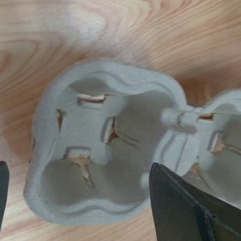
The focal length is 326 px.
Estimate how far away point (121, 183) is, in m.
0.23
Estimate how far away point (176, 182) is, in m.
0.12
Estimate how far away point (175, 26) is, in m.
0.24
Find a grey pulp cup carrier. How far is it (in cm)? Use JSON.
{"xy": [117, 144], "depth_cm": 24.1}
